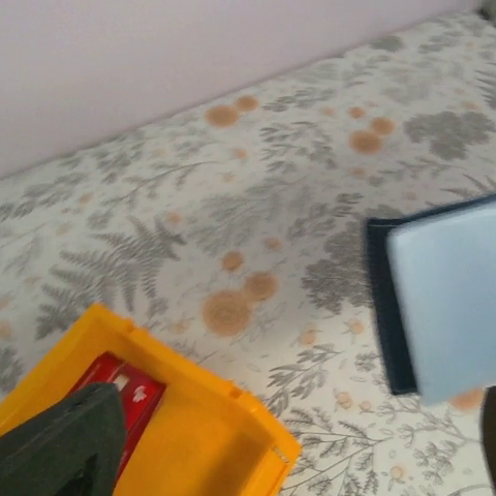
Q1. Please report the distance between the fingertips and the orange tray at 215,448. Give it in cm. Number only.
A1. 28.7

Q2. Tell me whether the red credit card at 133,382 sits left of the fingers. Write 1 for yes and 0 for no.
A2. 1

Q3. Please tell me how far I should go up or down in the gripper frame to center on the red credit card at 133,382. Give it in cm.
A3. 16.2 down

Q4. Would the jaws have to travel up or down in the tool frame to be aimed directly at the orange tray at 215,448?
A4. down

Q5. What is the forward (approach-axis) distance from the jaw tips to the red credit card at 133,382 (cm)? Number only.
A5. 18.7

